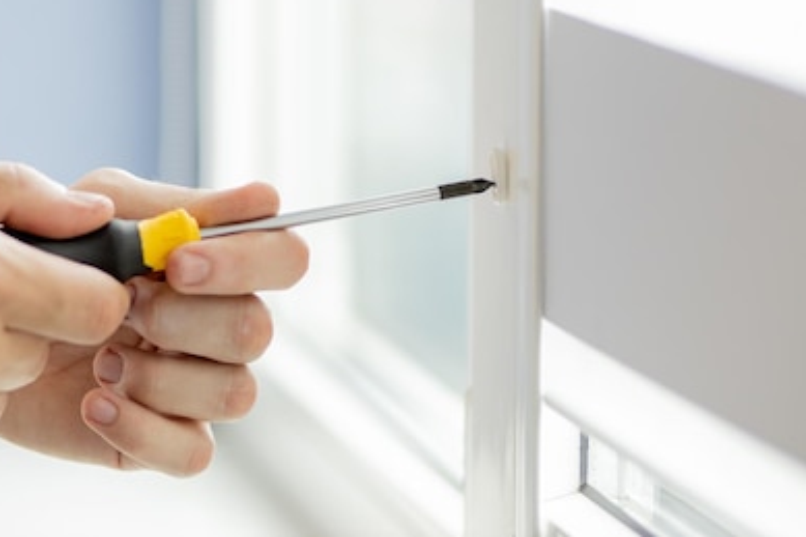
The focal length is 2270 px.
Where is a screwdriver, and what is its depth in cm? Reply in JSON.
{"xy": [181, 229], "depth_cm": 68.7}
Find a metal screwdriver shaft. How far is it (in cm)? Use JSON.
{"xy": [353, 208], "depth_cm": 70.3}
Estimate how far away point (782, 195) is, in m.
0.653
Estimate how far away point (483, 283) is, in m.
0.817
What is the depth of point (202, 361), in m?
0.748
